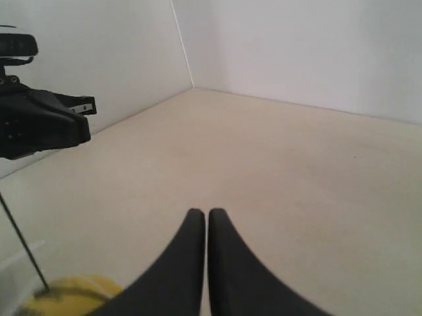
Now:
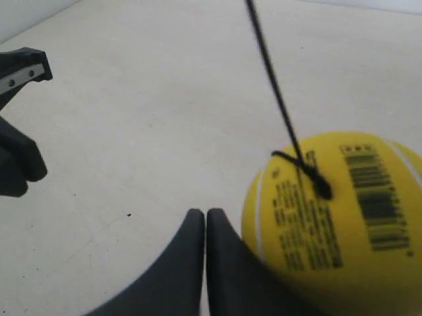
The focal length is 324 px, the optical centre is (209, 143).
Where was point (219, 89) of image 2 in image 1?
[275, 186]
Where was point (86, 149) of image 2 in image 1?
[154, 231]
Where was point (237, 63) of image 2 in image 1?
[293, 163]
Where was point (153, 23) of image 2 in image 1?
[220, 122]
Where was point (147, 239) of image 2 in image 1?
out of view
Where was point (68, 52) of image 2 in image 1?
[147, 143]
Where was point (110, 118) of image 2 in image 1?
[176, 205]
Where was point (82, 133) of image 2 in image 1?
[152, 216]
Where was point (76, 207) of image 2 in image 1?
hidden
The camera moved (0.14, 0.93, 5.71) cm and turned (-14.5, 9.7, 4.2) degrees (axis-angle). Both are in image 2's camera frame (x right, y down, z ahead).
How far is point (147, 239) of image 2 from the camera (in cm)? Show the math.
Match in image 1: out of view, so can't triangulate
Depth by eye ≈ 31.3 cm
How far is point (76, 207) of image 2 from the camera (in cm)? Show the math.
Match in image 1: hidden, so can't triangulate
Depth by eye ≈ 36.1 cm
